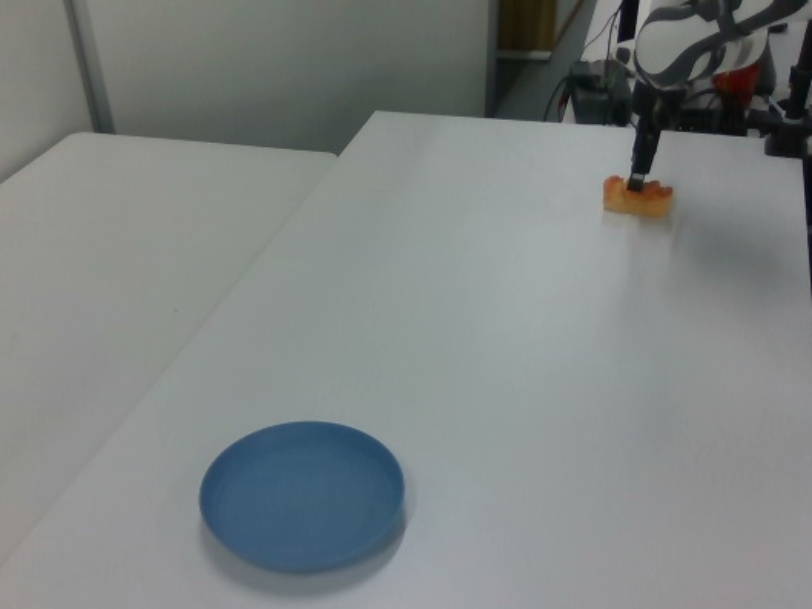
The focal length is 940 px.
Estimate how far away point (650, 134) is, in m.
1.422
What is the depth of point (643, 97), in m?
1.401
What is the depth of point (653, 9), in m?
1.325
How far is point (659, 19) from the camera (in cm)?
122.2
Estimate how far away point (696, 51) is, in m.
1.185
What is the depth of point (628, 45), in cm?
141.5
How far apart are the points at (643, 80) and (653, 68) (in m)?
0.150
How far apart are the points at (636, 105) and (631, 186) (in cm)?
12.6
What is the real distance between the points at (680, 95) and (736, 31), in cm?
26.2
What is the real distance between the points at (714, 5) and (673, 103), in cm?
25.8
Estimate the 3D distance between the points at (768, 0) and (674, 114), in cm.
32.8
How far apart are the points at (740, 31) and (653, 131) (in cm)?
30.1
